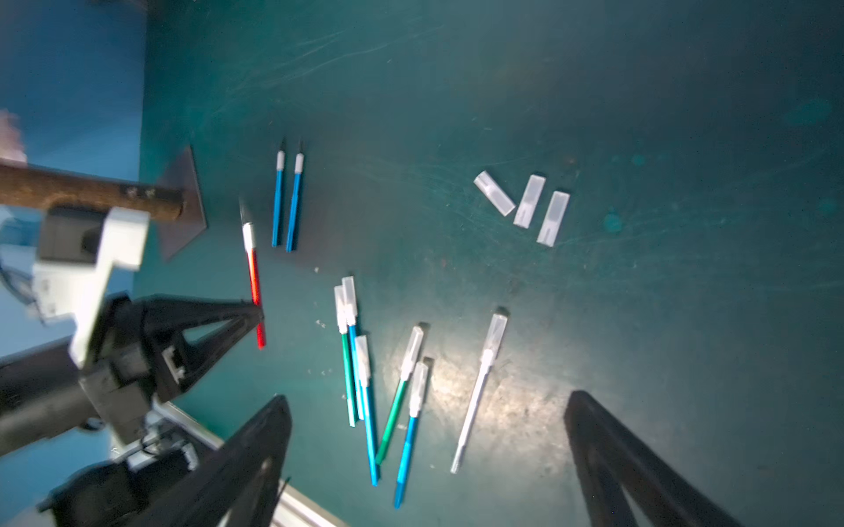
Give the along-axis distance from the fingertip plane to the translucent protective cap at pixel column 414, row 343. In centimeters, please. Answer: 15.9 centimetres
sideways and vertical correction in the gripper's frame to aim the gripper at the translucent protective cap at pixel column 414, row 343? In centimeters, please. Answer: 0.9 centimetres left and 12.0 centimetres down
